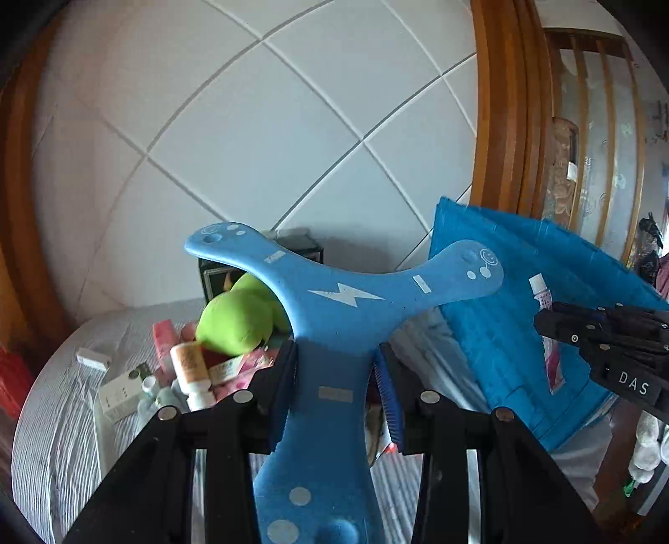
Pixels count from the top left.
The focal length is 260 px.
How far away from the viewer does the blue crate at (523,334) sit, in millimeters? 281 mm.
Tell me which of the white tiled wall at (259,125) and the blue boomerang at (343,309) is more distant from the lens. The white tiled wall is the farther one.
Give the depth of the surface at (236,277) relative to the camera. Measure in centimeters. Somewhere near 48.7 cm.
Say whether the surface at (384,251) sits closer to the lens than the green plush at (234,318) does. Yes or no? no
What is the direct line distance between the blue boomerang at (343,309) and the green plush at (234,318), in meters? The distance is about 0.260 m.
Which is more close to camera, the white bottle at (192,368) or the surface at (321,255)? The white bottle at (192,368) is closer.
